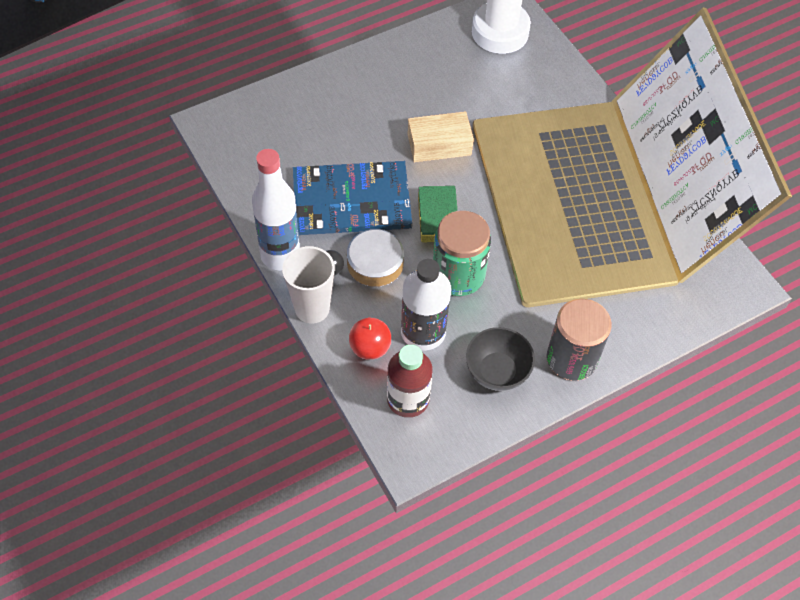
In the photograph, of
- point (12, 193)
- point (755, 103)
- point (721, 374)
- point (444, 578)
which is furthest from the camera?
point (755, 103)

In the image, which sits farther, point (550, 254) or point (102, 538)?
point (102, 538)

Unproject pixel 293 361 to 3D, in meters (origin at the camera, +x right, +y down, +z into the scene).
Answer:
(-0.255, 0.148, 2.612)

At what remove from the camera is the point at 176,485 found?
2444 millimetres

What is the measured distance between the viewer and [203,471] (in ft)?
8.078

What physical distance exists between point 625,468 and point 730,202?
1073 millimetres

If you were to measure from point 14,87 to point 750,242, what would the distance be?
204.4cm

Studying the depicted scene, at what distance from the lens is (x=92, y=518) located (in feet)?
7.873

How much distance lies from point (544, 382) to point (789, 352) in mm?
1339

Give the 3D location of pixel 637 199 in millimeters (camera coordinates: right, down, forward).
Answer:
(370, -157, 1697)

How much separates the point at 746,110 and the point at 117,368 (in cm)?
162.3

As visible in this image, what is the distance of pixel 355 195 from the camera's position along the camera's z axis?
1688mm

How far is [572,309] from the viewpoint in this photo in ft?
4.846

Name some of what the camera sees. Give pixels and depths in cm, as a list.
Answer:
- bottle [409, 382]: 142.9 cm

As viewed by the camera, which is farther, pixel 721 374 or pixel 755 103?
pixel 755 103

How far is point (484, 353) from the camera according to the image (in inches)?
61.26

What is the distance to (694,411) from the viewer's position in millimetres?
2567

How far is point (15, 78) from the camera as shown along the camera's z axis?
3055mm
